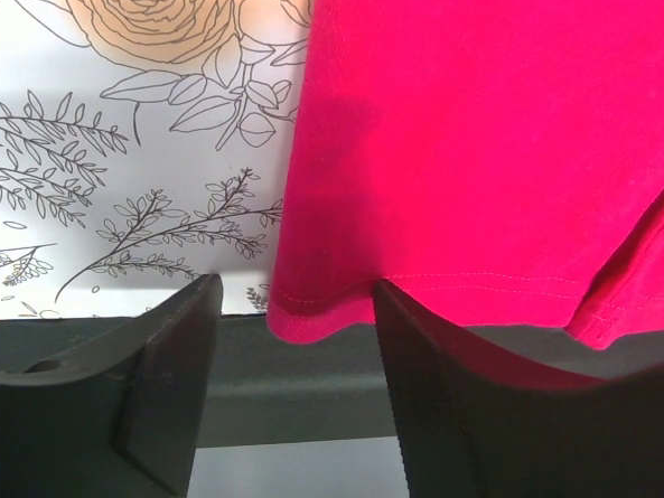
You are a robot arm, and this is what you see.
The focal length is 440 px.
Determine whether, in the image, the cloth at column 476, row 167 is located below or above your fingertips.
The cloth at column 476, row 167 appears above the fingertips in the image.

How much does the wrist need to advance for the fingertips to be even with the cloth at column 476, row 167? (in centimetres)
1.2 cm in the pointing direction.

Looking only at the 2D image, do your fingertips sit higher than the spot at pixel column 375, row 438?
Yes.

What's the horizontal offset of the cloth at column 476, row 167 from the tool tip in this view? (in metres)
I'd say 0.052 m right.

